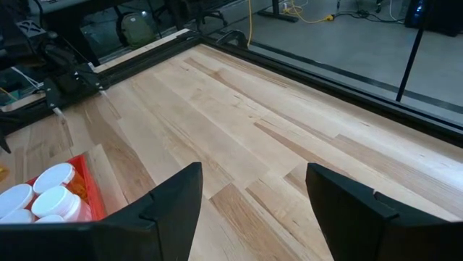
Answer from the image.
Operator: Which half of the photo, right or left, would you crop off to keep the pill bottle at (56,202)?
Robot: right
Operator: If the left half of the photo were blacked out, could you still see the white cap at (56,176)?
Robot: no
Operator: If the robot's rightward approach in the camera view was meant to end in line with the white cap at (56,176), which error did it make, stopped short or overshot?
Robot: overshot
